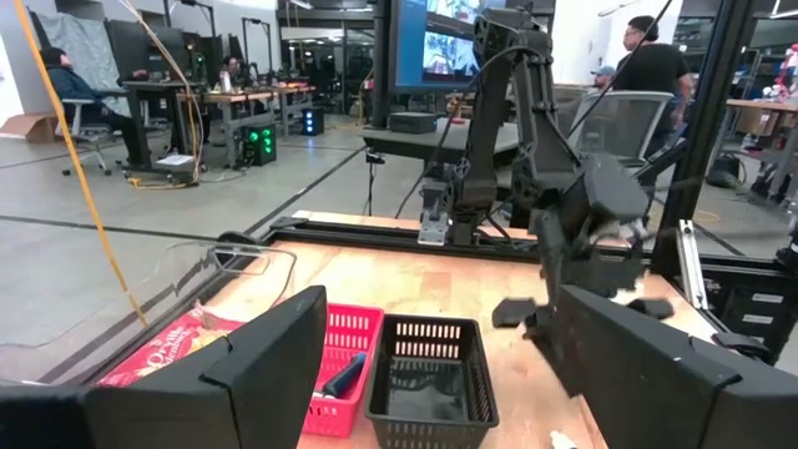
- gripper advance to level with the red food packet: 294 mm
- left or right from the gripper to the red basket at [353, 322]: left
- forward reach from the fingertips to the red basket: 320 mm
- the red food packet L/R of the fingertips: left
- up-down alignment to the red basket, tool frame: 215 mm down
